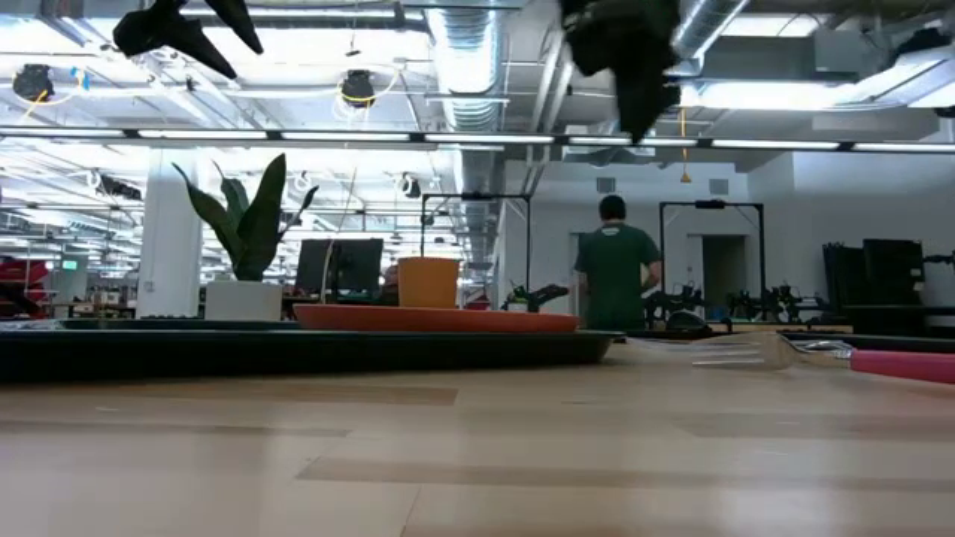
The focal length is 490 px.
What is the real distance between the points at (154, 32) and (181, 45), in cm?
2.9
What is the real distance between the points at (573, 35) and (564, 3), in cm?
7.5
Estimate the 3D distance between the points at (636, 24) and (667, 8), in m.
0.055
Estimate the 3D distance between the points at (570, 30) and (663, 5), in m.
0.092
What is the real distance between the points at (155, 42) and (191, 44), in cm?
3.3
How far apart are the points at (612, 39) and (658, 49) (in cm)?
6.5
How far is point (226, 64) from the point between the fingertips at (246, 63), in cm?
2.4
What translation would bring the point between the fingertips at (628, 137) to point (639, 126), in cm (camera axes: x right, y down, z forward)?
1.7, -1.8, 1.9
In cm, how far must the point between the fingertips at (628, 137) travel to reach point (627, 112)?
3.3
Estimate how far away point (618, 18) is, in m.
0.430
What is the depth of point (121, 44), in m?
0.504
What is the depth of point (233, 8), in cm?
49.4
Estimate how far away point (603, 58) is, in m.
0.481
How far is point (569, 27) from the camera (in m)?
0.514
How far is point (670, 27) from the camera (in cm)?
48.9
